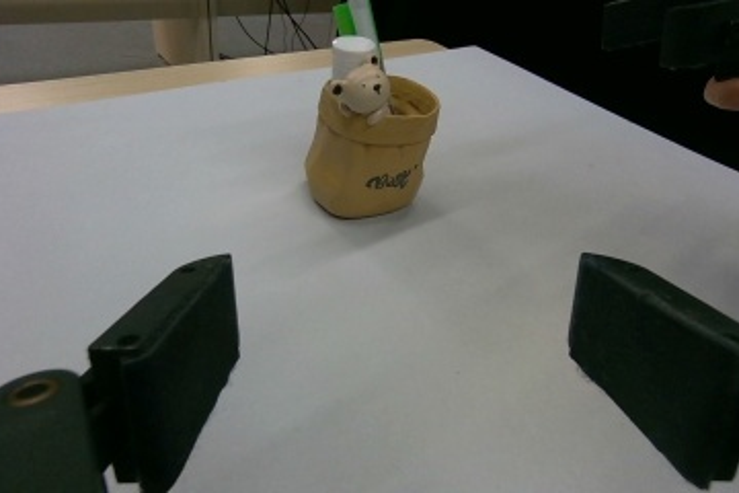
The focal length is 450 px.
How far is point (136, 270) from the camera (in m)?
0.249
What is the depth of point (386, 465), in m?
0.192
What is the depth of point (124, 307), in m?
0.230
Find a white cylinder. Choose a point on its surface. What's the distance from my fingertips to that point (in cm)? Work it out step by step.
Where the fingertips would meet: at (407, 276), depth ≈ 11.4 cm
White cylinder: at (352, 46), depth ≈ 25.7 cm
Ahead = object depth − fingertip depth = 25.7 − 11.4 = 14.3 cm
Right of the fingertips ≈ -2.0 cm
Down from the fingertips ≈ -12.3 cm
Straight-line distance = √(ahead² + right² + down²) = √(14.3² + (-2.0)² + (-12.3)²) = 19.0 cm
